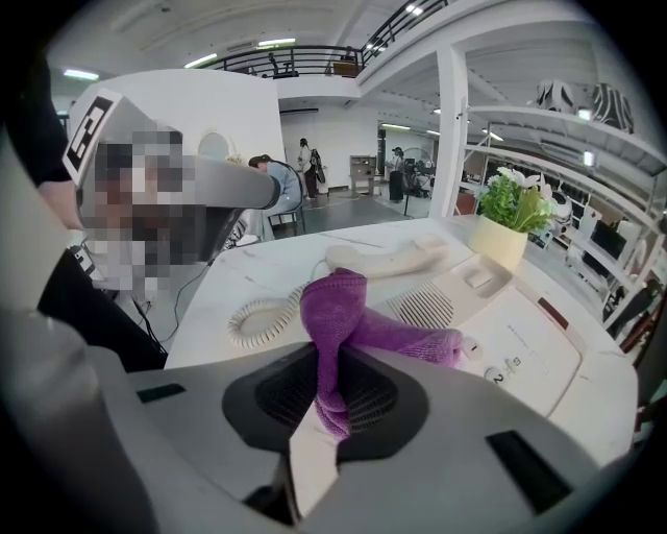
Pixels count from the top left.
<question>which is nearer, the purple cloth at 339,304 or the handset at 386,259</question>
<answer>the purple cloth</answer>
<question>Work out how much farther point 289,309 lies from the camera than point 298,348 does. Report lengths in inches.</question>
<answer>~3 in</answer>
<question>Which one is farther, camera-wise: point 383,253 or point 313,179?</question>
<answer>point 313,179</answer>
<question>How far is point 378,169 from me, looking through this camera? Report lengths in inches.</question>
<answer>~168 in</answer>
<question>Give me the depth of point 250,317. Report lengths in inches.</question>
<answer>~7 in</answer>
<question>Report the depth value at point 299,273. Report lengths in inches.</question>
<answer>~10 in</answer>
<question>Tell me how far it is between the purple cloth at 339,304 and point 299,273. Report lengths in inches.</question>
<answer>~6 in</answer>
